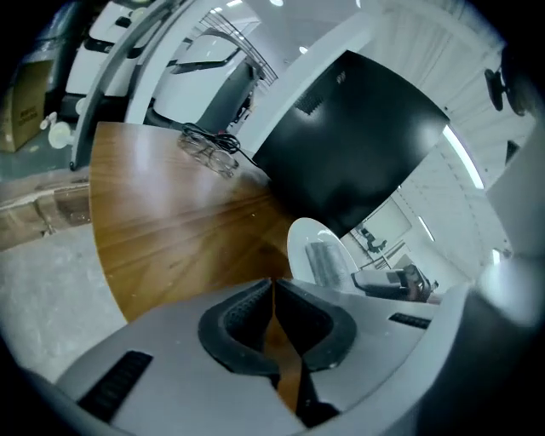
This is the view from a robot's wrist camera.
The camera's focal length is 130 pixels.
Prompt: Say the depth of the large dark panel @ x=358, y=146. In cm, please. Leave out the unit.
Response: 29.2

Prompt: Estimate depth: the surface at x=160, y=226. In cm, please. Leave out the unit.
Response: 15.1

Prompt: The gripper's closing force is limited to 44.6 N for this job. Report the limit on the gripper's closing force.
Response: The closing force is limited to 44.6 N.

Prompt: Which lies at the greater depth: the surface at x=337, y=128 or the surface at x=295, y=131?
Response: surface at x=295, y=131

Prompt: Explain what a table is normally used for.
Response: It is normally used as a flat surface for putting things on or working at.

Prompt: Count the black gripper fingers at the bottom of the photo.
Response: Two fingers

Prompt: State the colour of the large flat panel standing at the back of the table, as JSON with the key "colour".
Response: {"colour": "black"}

